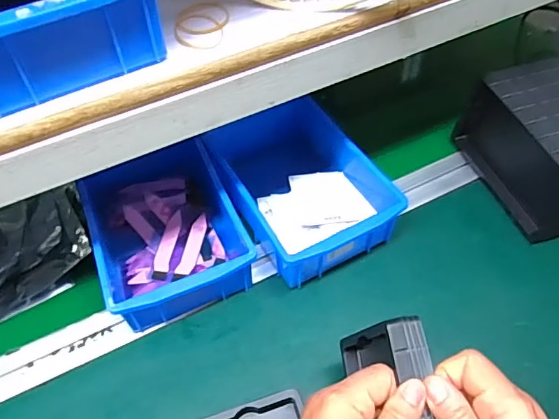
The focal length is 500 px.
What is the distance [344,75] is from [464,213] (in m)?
0.23

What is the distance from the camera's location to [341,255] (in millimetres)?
484

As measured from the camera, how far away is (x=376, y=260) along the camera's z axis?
50.0 cm

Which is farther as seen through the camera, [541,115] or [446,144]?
[446,144]

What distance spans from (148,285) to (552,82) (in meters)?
0.45

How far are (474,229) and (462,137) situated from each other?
0.12 meters

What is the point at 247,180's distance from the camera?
580 mm

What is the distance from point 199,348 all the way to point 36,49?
0.28 m

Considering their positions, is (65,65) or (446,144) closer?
(65,65)

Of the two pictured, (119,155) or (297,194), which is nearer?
(119,155)

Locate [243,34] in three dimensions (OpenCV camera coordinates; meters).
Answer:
(-0.025, -0.123, 0.354)

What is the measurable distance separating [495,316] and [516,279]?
0.157ft

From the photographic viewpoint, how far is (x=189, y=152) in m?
0.54

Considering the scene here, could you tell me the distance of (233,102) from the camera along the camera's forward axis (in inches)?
14.37

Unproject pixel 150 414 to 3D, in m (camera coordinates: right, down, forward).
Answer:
(-0.107, 0.171, 0.418)

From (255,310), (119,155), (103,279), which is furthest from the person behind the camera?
(255,310)

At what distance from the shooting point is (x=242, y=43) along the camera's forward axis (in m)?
0.35

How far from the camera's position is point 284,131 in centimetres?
57.8

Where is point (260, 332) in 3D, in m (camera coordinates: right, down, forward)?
(-0.017, 0.113, 0.459)

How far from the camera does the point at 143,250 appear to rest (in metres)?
0.51

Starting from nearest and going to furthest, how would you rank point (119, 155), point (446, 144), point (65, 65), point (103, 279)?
point (65, 65)
point (119, 155)
point (103, 279)
point (446, 144)

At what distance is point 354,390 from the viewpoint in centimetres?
29.5

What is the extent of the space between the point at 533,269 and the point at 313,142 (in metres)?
0.27
